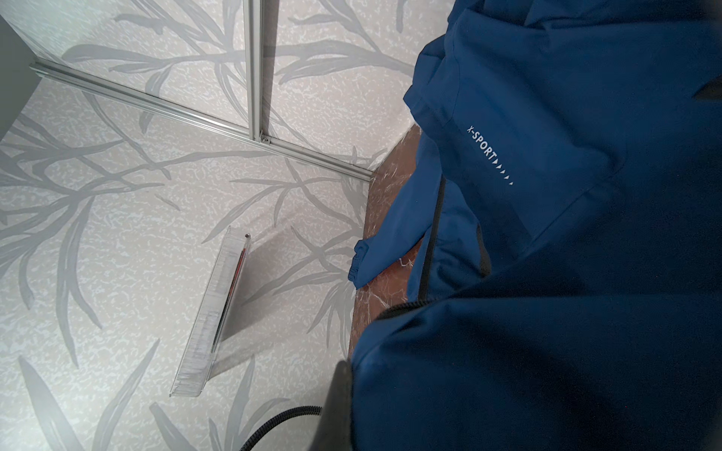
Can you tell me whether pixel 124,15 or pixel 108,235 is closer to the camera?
pixel 124,15

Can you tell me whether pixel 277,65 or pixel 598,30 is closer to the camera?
pixel 598,30

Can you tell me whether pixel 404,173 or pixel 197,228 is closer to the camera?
pixel 404,173

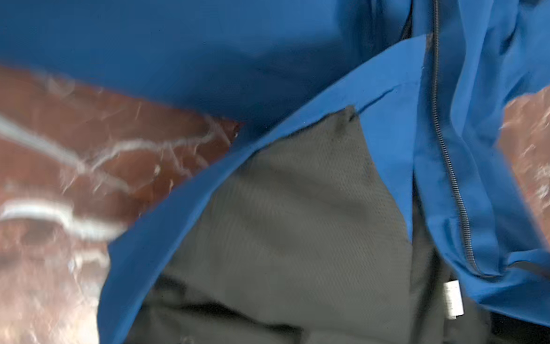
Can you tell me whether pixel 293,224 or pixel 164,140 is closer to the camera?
pixel 293,224

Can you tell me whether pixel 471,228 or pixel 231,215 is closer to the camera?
pixel 231,215

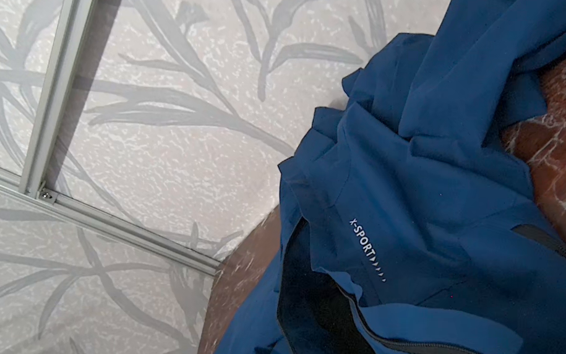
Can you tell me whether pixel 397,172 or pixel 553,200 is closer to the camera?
pixel 553,200

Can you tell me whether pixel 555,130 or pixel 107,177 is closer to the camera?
pixel 555,130

